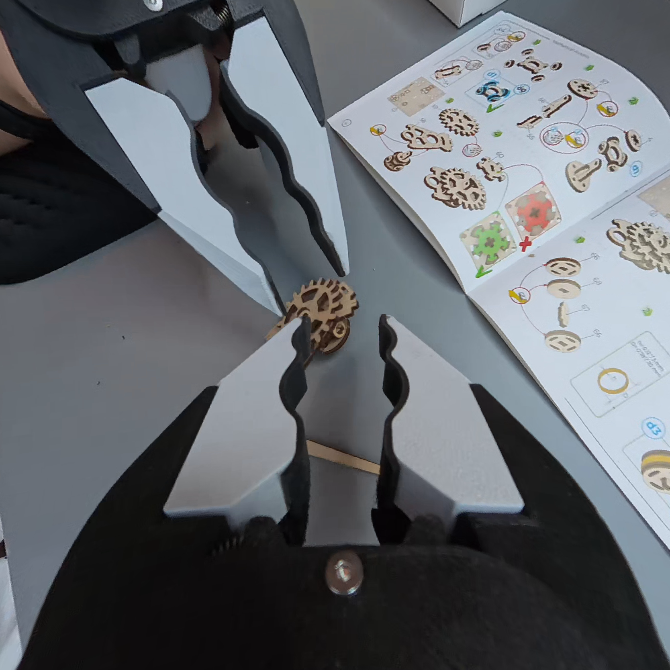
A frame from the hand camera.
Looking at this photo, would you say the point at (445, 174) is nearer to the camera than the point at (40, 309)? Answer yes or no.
Yes.

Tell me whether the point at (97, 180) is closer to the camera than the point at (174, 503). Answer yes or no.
No.

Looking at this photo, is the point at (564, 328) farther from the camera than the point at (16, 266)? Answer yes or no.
No.

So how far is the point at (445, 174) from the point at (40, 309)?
0.270 m.

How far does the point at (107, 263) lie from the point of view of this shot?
0.226 m.

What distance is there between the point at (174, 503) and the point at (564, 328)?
0.181 m.

